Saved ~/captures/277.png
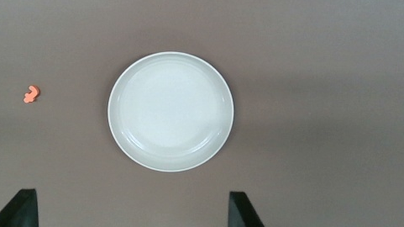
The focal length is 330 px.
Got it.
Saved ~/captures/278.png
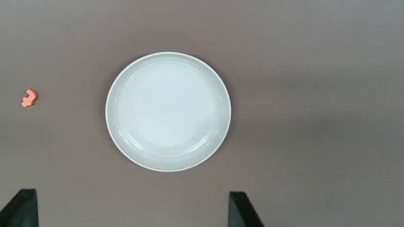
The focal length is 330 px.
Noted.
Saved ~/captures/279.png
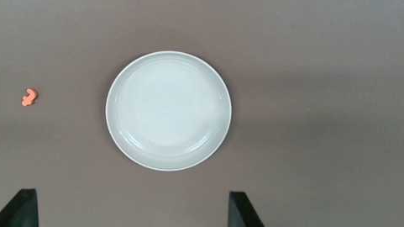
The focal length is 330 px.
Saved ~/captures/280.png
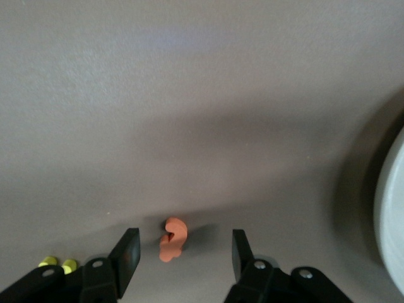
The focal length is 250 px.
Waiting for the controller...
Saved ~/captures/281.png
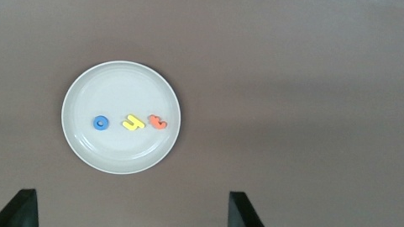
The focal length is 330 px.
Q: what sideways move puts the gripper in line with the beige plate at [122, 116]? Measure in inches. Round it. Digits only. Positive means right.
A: -2
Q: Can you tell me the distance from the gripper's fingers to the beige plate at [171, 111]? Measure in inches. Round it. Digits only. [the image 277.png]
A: 15
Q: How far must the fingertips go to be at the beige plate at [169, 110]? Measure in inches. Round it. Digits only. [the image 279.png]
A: 15
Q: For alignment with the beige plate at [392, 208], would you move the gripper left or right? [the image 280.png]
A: right
